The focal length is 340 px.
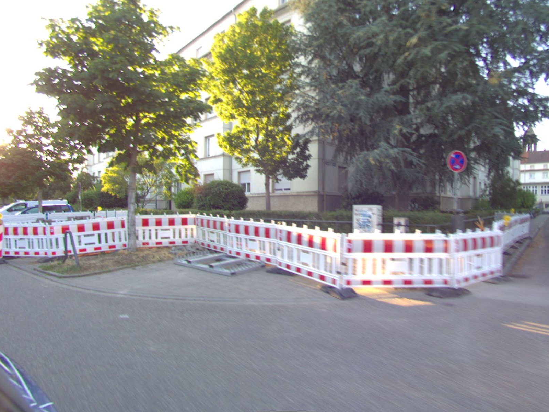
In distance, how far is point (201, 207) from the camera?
18.4m

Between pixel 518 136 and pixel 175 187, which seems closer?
pixel 518 136

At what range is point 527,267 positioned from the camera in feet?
30.0

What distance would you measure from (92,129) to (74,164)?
13143 millimetres

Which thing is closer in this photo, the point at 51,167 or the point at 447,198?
the point at 51,167

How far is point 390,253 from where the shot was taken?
6256 mm

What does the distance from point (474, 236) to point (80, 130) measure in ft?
33.9

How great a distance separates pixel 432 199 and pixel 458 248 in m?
12.6

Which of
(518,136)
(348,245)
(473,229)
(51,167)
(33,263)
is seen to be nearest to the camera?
(348,245)

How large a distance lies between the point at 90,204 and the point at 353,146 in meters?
30.9

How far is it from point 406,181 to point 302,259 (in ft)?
21.2

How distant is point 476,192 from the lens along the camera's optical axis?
29.1m

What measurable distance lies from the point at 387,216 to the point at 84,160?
1748 cm

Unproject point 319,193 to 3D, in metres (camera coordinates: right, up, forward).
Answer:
(2.68, 0.69, 19.95)

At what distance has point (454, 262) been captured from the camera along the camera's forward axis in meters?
6.27

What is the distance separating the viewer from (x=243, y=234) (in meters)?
8.98

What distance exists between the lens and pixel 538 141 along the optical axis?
16.0 metres

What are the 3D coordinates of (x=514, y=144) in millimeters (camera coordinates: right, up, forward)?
(10593, 2640, 14657)

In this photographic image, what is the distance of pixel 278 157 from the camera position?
1517 centimetres

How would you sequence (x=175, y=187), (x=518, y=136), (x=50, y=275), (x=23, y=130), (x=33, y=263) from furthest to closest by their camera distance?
(x=175, y=187) → (x=23, y=130) → (x=518, y=136) → (x=33, y=263) → (x=50, y=275)

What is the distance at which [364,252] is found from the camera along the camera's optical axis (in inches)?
243

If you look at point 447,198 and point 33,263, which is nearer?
point 33,263

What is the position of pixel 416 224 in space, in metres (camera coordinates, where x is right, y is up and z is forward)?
(3.93, -0.48, 9.31)
